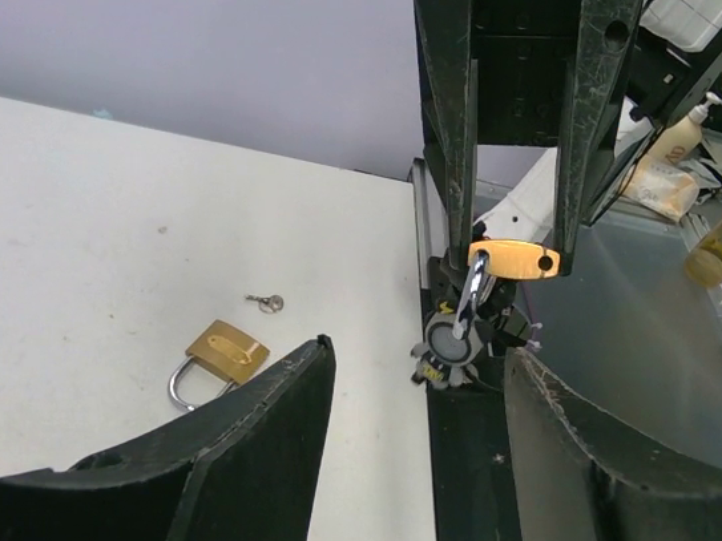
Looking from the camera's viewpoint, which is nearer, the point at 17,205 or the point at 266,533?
the point at 266,533

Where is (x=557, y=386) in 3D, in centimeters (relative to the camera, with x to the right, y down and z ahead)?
(3.8, 2.2, 10.6)

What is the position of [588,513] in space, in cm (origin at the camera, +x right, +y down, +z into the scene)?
(2.4, 2.6, 5.8)

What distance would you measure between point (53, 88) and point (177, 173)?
0.226 m

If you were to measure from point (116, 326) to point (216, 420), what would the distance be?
22.40 inches

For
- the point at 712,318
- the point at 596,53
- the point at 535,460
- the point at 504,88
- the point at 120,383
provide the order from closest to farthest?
the point at 535,460 < the point at 596,53 < the point at 504,88 < the point at 120,383 < the point at 712,318

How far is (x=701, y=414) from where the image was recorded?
71.4 centimetres

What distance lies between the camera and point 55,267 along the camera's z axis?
25.52 inches

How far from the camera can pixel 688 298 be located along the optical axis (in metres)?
0.864

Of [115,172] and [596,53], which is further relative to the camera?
[115,172]

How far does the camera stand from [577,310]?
2.588 ft

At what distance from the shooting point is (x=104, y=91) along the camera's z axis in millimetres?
844

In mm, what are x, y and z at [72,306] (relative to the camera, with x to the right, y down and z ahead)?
(-289, 37, 622)

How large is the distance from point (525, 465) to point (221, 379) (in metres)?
0.534

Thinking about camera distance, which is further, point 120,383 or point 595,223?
point 595,223

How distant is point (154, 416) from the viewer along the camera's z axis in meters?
0.563

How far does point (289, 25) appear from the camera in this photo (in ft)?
2.502

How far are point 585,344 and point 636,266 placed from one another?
0.227m

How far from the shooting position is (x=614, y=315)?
79.8 cm

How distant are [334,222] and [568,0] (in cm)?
59.5

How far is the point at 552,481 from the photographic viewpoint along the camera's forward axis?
0.248 feet

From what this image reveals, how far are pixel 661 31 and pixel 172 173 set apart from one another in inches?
23.28

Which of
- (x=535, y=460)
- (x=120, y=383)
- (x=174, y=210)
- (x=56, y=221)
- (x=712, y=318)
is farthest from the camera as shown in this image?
(x=712, y=318)
